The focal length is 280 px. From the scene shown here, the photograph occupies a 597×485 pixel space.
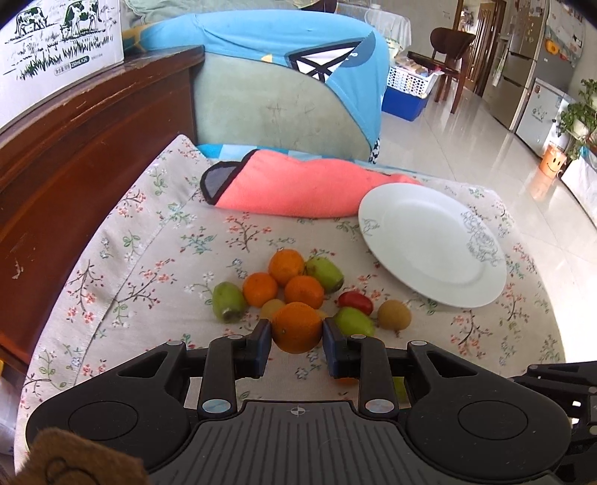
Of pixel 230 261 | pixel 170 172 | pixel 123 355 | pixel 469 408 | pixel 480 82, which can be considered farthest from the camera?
pixel 480 82

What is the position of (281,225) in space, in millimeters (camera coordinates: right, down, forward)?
(-21, -37, 313)

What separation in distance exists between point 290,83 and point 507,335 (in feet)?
1.479

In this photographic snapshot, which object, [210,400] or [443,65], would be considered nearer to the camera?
[210,400]

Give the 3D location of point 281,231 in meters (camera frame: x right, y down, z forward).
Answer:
(-0.020, -0.029, 0.306)

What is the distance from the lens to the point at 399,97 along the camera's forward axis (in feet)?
4.837

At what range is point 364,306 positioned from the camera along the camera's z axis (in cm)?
23.2

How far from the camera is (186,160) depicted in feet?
1.194

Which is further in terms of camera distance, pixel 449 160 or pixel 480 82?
pixel 480 82

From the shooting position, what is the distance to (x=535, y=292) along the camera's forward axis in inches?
11.04

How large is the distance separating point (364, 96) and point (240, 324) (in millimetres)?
368

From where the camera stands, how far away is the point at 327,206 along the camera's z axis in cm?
32.4

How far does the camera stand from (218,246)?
0.282 m

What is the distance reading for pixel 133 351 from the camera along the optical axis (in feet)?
0.647

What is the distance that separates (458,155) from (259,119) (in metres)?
1.373

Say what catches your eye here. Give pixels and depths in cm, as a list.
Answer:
- tiled floor [504, 157]: 153.1 cm
- green-and-blue cushion [280, 93]: 38.8 cm
- pink folded cloth [299, 182]: 32.7 cm
- white plate [429, 243]: 31.0 cm
- dark wooden board [75, 157]: 18.8 cm

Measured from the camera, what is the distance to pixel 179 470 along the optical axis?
0.039m

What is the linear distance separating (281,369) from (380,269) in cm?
14.4
